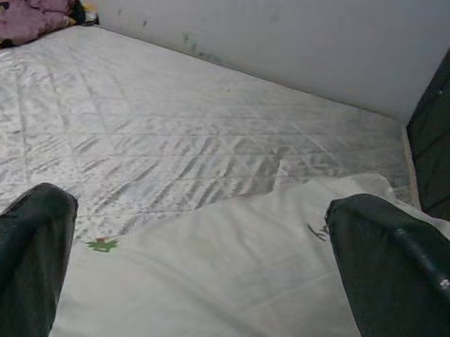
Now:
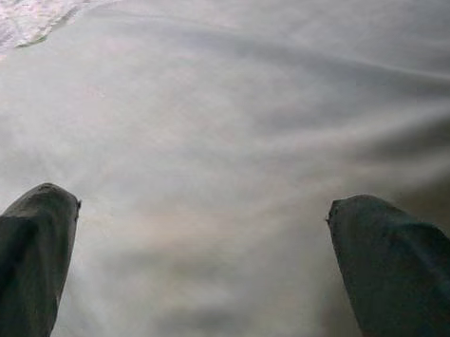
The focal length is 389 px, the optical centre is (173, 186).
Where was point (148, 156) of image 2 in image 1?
out of view
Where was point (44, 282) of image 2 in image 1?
on the gripper
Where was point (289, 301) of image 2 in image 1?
out of view
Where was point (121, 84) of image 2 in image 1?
[148, 313]
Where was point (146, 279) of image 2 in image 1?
out of view
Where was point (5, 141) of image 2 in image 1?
[72, 324]
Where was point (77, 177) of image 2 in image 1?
out of view
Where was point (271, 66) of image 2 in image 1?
[232, 328]
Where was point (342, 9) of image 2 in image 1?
[283, 295]
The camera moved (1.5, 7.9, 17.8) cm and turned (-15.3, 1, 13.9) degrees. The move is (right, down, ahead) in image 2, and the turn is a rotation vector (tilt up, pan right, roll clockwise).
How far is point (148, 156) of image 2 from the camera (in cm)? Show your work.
Same point in image 1: out of view, so can't triangulate
Estimated depth ≈ 18.0 cm
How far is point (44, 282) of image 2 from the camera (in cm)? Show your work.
Same point in image 1: it moves with the camera, so can't triangulate
Estimated depth ≈ 7.9 cm
